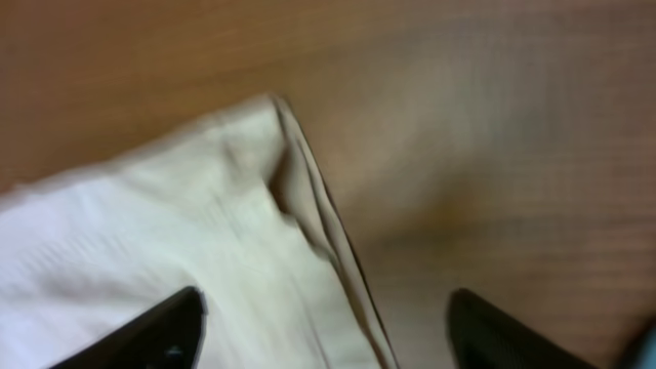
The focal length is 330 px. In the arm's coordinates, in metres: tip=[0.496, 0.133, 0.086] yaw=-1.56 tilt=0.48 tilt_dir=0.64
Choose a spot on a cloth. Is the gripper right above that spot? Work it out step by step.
Cloth: pixel (156, 221)
Where the gripper would land: (376, 239)
Gap right in the picture ≈ -0.149 m
Gap up in the picture ≈ 0.002 m
Picture right, in the arm's axes = (cos(yaw), sin(yaw)) = (cos(-1.56), sin(-1.56)) = (0.011, -1.000)
Picture up, in the arm's axes = (-sin(yaw), cos(yaw)) = (1.000, 0.011)
Move = gap right × picture right + gap up × picture up = -0.149 × (0.011, -1.000) + 0.002 × (1.000, 0.011) = (0.000, 0.149) m
Goal = tip + move = (0.496, 0.133) + (0.000, 0.149) = (0.496, 0.282) m
Distance to move = √(0.000² + 0.149²) = 0.149 m
Lined up (within 0.02 m)? 0.149 ≥ 0.02, so no
